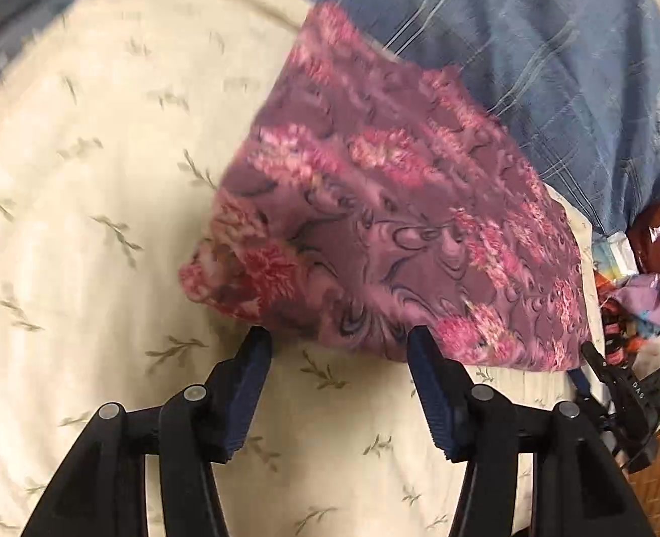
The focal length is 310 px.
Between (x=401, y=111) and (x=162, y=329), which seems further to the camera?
(x=401, y=111)

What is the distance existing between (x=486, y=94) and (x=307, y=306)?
1.069ft

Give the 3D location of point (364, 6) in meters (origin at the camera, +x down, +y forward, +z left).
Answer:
(-0.240, 0.208, -0.029)

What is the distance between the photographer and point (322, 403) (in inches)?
4.85

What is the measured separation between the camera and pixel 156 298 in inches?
4.20

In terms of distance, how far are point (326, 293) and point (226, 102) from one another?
0.125 m

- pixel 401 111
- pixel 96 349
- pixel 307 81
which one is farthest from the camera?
pixel 401 111

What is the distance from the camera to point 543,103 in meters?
0.277

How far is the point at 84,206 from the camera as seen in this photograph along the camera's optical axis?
0.324ft

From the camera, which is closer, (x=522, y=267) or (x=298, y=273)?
(x=298, y=273)

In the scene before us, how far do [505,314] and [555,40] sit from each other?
32.1 centimetres

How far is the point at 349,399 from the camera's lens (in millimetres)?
130

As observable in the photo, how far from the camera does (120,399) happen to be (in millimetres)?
87

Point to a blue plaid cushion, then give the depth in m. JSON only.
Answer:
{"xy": [530, 24], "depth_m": 0.200}

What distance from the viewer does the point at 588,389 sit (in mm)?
253

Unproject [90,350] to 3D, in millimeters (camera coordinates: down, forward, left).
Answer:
(31, 85, 87)

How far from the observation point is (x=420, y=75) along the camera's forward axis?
0.230 meters

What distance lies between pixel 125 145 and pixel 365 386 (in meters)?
0.162
